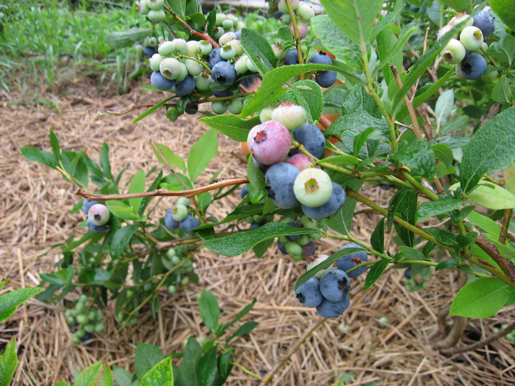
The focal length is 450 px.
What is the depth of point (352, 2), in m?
0.137
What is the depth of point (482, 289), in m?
0.205
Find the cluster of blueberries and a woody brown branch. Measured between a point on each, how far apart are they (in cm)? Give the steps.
Cluster of blueberries: at (294, 162), depth ≈ 15.3 cm
Woody brown branch: at (166, 193), depth ≈ 16.5 cm
Difference across the image ≈ 4.8 cm
Depth difference = 16.5 − 15.3 = 1.2 cm
Straight-line distance = √(difference across the image² + depth difference²) = √(4.8² + 1.2²) = 4.9 cm
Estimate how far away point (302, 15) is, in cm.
23.8
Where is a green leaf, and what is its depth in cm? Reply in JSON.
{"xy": [277, 83], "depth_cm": 14.7}
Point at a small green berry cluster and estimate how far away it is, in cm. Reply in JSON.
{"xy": [84, 320], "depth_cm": 37.9}
